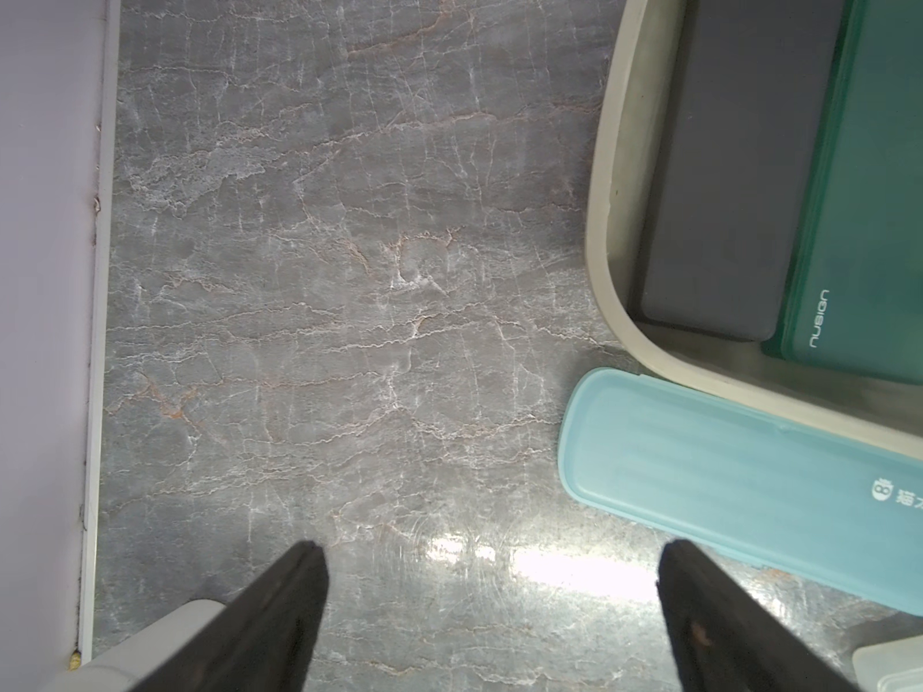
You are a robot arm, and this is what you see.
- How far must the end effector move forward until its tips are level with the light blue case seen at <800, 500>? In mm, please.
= 89
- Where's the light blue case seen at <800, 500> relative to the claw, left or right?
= right
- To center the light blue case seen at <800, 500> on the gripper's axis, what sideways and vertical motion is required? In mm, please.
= right: 172 / down: 80
